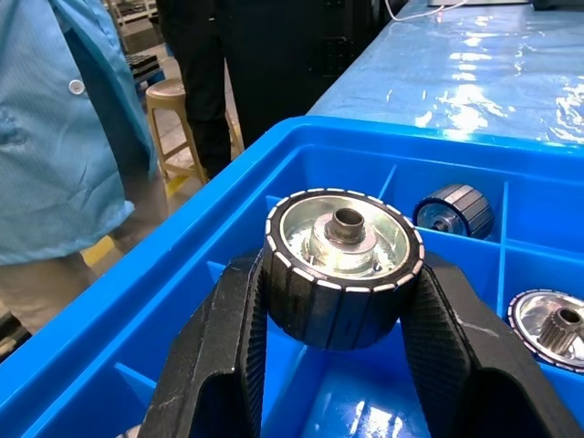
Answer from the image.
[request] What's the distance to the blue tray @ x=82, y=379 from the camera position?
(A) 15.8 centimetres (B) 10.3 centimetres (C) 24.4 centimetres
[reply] B
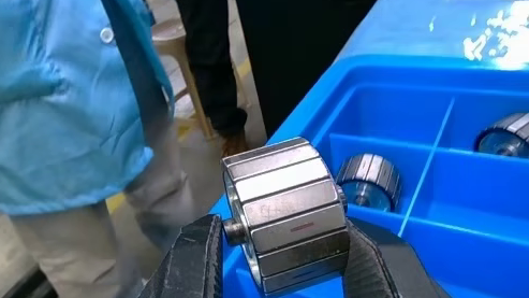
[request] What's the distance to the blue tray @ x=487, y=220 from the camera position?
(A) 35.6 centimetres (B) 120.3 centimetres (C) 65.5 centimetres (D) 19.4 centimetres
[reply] D
